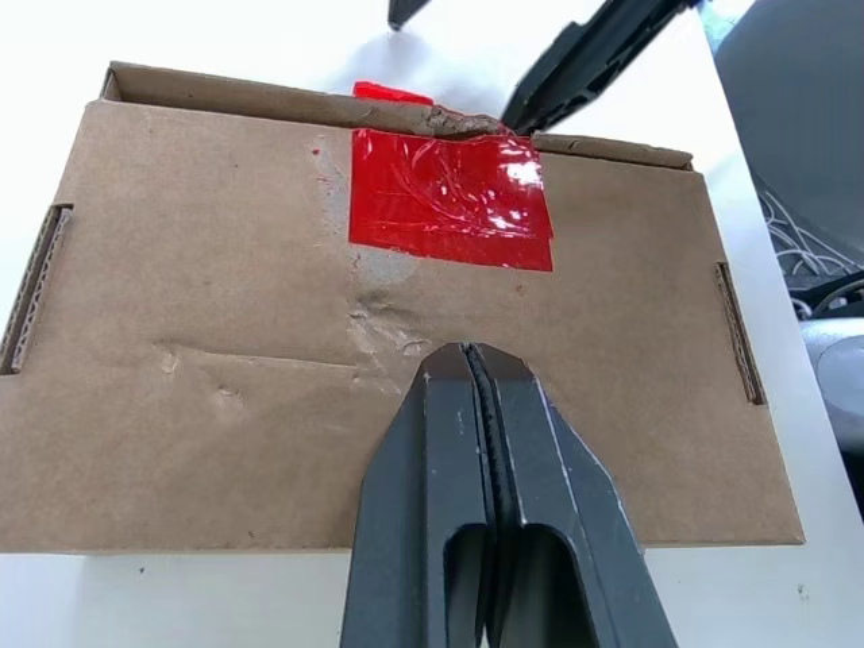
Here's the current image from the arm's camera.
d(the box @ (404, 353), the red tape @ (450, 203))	3.9 cm
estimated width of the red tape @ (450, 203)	4.6 cm
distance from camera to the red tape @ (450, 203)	12.3 cm
